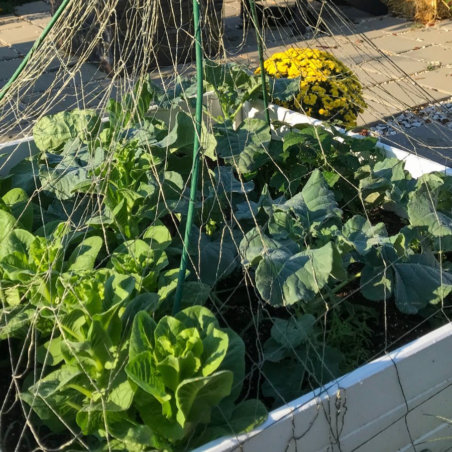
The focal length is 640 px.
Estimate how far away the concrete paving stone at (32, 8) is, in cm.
695.3
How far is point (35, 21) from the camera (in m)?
6.51
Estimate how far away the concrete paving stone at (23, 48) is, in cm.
561.7
